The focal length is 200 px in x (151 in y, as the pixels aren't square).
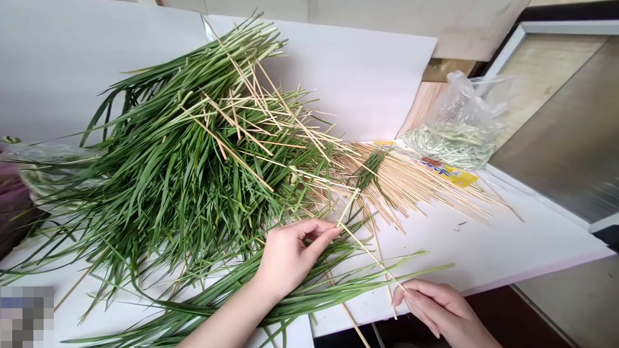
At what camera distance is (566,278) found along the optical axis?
82.9 cm

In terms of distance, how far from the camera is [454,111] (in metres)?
0.50

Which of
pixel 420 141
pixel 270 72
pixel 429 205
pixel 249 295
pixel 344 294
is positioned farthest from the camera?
pixel 420 141

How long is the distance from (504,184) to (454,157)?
0.15 meters

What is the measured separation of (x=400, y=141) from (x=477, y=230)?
44.7 centimetres

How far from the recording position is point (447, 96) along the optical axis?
1.629 feet

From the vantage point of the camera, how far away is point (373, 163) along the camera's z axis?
0.55 meters

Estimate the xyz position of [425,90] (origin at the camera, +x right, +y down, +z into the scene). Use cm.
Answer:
(35.1, -33.5, 59.4)

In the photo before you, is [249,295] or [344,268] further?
[344,268]

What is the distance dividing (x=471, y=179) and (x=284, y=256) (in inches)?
21.42

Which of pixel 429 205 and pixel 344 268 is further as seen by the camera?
pixel 429 205

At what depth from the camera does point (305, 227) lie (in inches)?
9.42

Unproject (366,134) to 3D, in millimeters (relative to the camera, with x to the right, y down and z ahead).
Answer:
(214, -194, 748)

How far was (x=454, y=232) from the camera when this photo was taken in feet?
1.19

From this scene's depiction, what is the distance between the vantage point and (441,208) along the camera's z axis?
16.21 inches

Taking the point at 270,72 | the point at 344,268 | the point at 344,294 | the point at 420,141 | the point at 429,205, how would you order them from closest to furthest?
the point at 344,294 < the point at 344,268 < the point at 429,205 < the point at 270,72 < the point at 420,141

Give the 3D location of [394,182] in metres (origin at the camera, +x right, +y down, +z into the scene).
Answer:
(0.210, 0.029, 0.483)

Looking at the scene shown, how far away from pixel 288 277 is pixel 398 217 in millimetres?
271

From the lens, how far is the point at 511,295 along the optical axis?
128.5 centimetres

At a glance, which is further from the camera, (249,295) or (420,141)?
(420,141)

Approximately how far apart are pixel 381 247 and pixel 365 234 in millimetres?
38

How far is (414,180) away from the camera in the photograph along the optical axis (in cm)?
48.6

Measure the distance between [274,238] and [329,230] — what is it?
0.07 m
